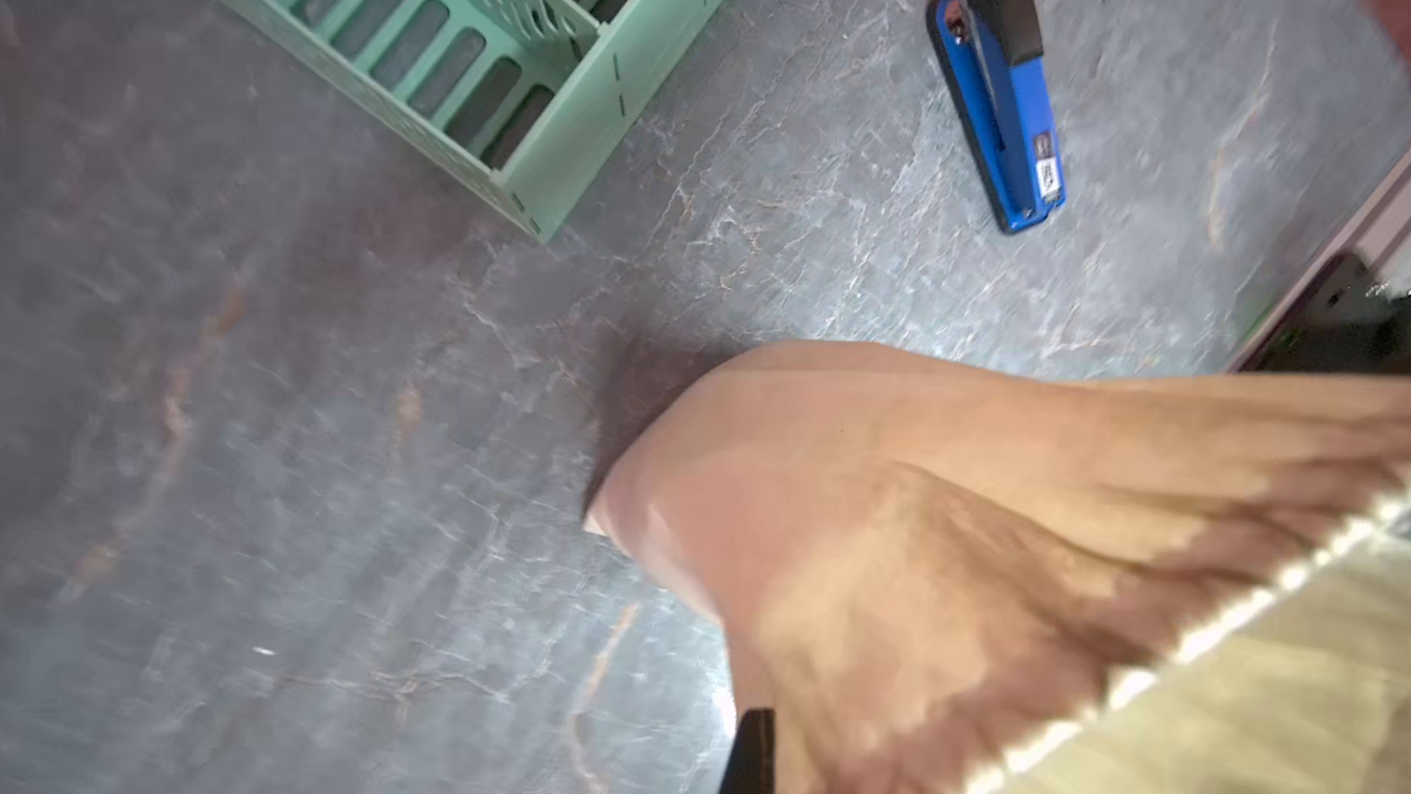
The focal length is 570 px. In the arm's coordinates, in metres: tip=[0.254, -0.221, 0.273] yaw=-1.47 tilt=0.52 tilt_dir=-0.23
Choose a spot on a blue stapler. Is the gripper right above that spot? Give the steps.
Blue stapler: at (985, 17)
Going straight down, the gripper lands at: (757, 667)
Gap right in the picture ≈ 0.167 m
Gap up in the picture ≈ 0.281 m
Picture right, in the arm's axes = (cos(yaw), sin(yaw)) = (cos(-1.47), sin(-1.47)) = (0.101, -0.995)
Picture up, in the arm's axes = (-sin(yaw), cos(yaw)) = (0.995, 0.101)
Move = gap right × picture right + gap up × picture up = 0.167 × (0.101, -0.995) + 0.281 × (0.995, 0.101) = (0.296, -0.138) m
New position = tip + move = (0.254, -0.221) + (0.296, -0.138) = (0.550, -0.359) m
Distance to move = √(0.296² + (-0.138)²) = 0.327 m
Lined up (within 0.02 m)? 0.327 ≥ 0.02, so no
